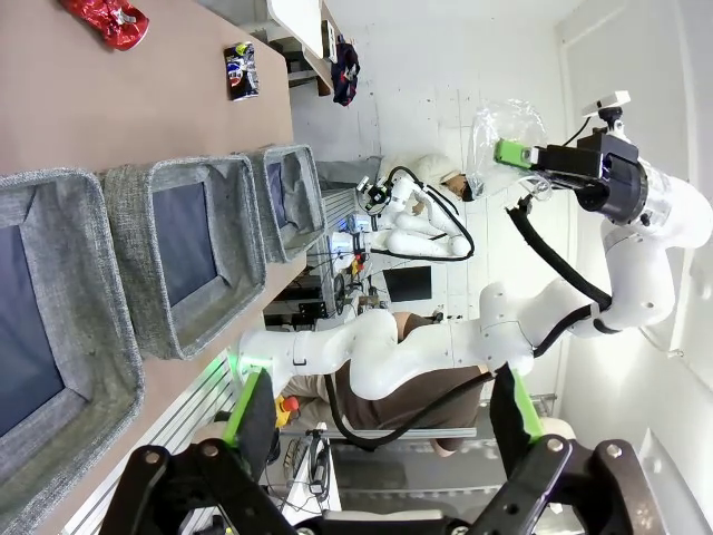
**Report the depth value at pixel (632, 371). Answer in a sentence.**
Looking through the camera, pixel (632, 371) is about 235.3 centimeters away.

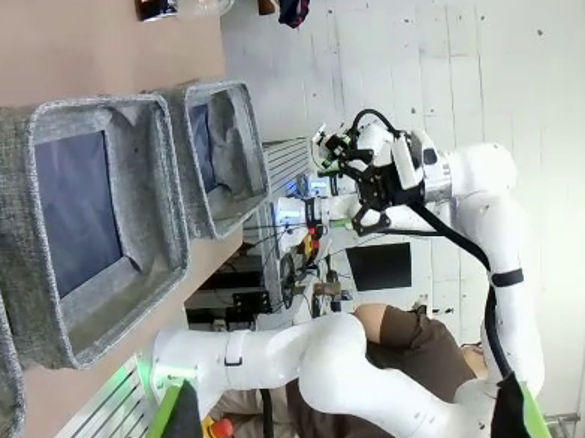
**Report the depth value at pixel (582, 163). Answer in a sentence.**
Looking through the camera, pixel (582, 163) is about 337.8 centimeters away.

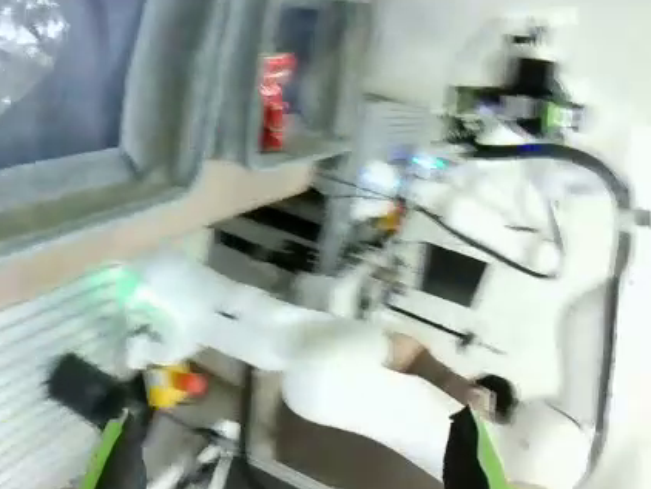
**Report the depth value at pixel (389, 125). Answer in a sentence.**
Looking through the camera, pixel (389, 125) is about 199.6 centimeters away.

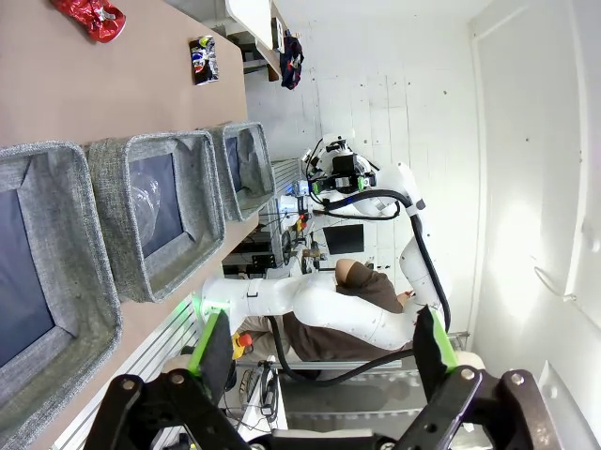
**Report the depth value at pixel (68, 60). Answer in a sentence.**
Looking through the camera, pixel (68, 60) is about 32.3 centimeters away.

